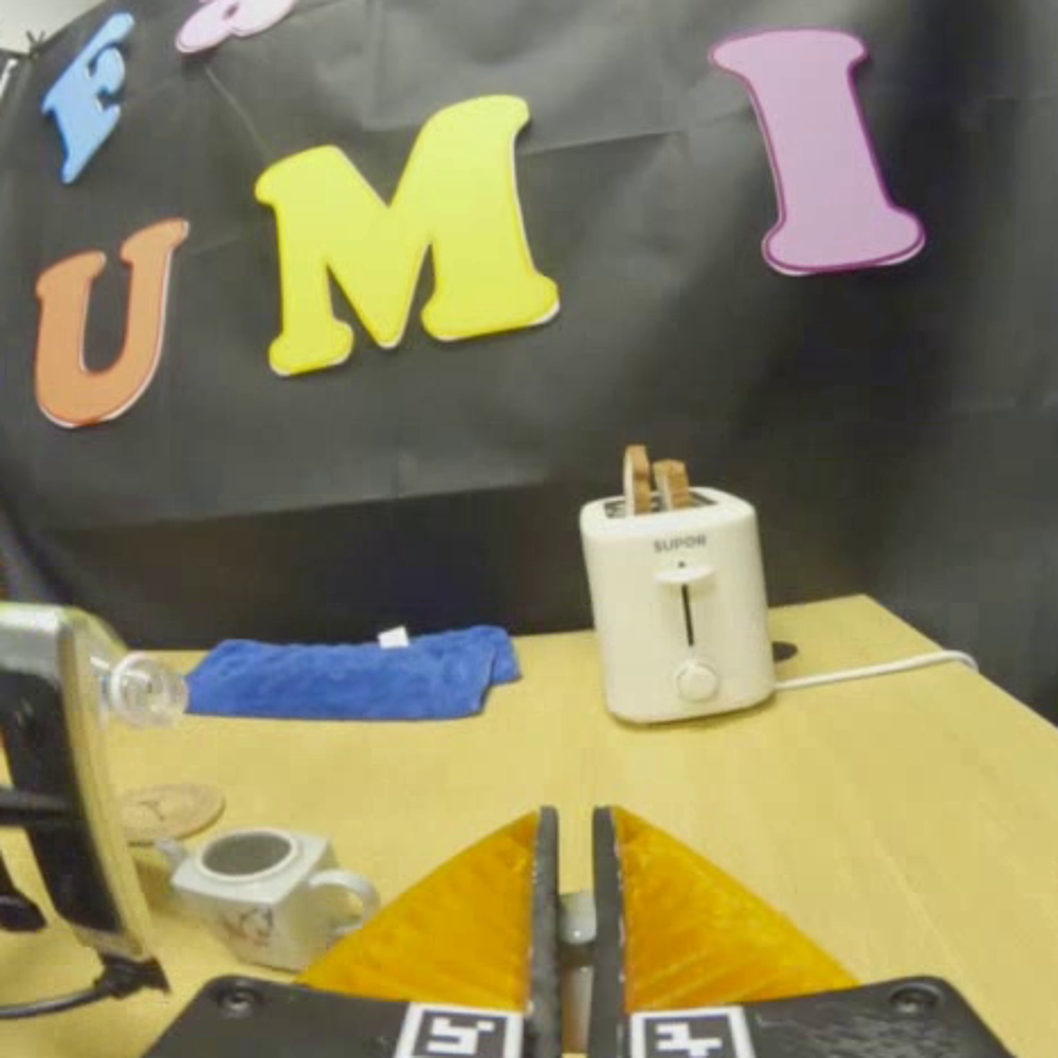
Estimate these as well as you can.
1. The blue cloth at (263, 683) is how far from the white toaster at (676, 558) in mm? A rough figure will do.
428
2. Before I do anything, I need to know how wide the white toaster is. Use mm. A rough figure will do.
121
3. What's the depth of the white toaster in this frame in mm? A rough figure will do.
493
